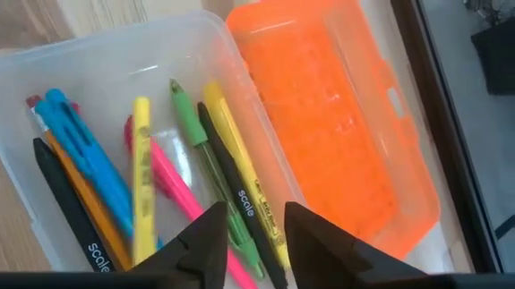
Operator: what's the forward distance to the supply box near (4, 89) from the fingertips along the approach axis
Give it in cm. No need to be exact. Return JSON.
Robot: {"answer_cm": 4}
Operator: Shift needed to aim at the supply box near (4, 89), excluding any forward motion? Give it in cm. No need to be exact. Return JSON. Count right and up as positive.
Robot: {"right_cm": -11, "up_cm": 4}
